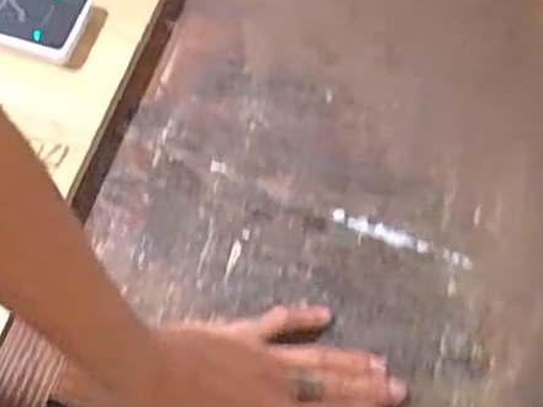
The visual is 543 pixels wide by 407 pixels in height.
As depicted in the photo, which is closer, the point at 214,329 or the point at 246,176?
the point at 214,329

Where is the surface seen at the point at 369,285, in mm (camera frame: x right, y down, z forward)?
(67, 58, 546)

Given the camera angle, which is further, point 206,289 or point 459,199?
point 459,199

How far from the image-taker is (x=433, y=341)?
1.745ft

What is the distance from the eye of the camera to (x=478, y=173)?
1.968 feet

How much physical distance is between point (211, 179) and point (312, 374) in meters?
0.17

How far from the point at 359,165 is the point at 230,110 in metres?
0.11

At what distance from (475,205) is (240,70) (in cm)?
21.0

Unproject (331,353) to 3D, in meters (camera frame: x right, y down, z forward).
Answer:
(0.037, 0.097, 0.494)

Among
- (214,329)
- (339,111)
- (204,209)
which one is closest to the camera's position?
(214,329)

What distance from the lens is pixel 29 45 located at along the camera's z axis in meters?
0.56

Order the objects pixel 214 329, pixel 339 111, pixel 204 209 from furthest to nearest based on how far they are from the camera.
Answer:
1. pixel 339 111
2. pixel 204 209
3. pixel 214 329

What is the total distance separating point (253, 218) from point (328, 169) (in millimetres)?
74

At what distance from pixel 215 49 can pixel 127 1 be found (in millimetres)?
85

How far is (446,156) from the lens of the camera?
1.977ft

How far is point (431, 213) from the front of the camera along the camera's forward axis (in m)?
0.57

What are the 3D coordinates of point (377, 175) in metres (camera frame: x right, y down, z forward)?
(0.078, -0.021, 0.589)

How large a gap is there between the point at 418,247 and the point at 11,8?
0.37m

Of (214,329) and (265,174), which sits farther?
(265,174)

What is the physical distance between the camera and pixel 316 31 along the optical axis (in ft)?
2.13

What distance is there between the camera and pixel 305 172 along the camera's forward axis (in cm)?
58.5

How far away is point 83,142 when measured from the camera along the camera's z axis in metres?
0.57

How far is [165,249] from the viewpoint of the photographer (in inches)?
21.13
